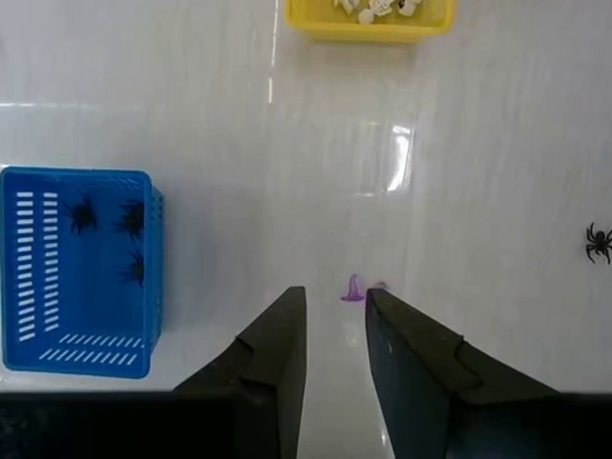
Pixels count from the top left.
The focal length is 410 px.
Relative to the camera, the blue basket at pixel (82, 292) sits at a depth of 35 cm.
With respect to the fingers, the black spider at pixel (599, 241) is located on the right.
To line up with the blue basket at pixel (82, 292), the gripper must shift left.
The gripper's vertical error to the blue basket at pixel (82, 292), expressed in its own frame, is 11 cm down.
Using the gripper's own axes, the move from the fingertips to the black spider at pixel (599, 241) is 23 cm to the right, 6 cm down and 21 cm forward.
